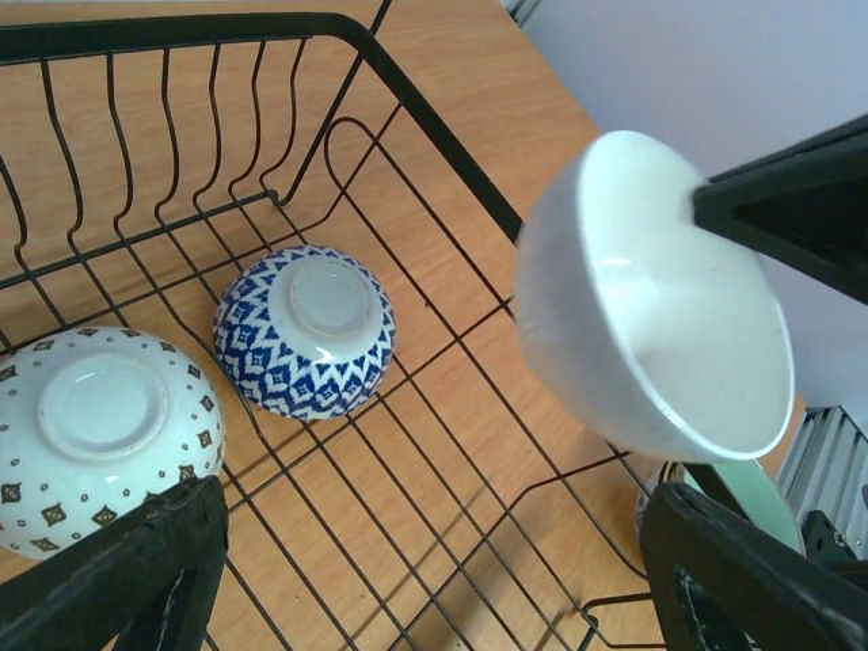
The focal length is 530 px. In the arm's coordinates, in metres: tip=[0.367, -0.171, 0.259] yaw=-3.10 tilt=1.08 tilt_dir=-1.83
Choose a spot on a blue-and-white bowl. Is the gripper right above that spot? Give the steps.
Blue-and-white bowl: at (305, 319)
Where the gripper would land: (211, 595)
Offset right in the picture ≈ 0.010 m
Offset up in the picture ≈ 0.134 m
Picture right, in the arm's axes = (cos(yaw), sin(yaw)) = (cos(-3.10), sin(-3.10)) = (-0.999, -0.042)
Picture up, in the arm's axes = (-sin(yaw), cos(yaw)) = (0.042, -0.999)
Move = offset right * picture right + offset up * picture up = 0.010 * (-0.999, -0.042) + 0.134 * (0.042, -0.999) = (-0.004, -0.134) m
Target = tip + move = (0.367, -0.171) + (-0.004, -0.134) = (0.363, -0.305) m
Distance to move = sqrt((-0.004)^2 + (-0.134)^2) = 0.134 m
Lined up (within 0.02 m)? 0.134 >= 0.02, so no
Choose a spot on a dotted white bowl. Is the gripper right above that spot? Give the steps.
Dotted white bowl: at (110, 414)
Where the gripper would land: (211, 595)
Offset right in the picture ≈ -0.068 m
Offset up in the picture ≈ 0.062 m
Picture right, in the arm's axes = (cos(yaw), sin(yaw)) = (cos(-3.10), sin(-3.10)) = (-0.999, -0.042)
Picture up, in the arm's axes = (-sin(yaw), cos(yaw)) = (0.042, -0.999)
Move = offset right * picture right + offset up * picture up = -0.068 * (-0.999, -0.042) + 0.062 * (0.042, -0.999) = (0.071, -0.059) m
Target = tip + move = (0.367, -0.171) + (0.071, -0.059) = (0.438, -0.230) m
Distance to move = sqrt(0.071^2 + (-0.059)^2) = 0.092 m
Lined up (within 0.02 m)? 0.092 >= 0.02, so no
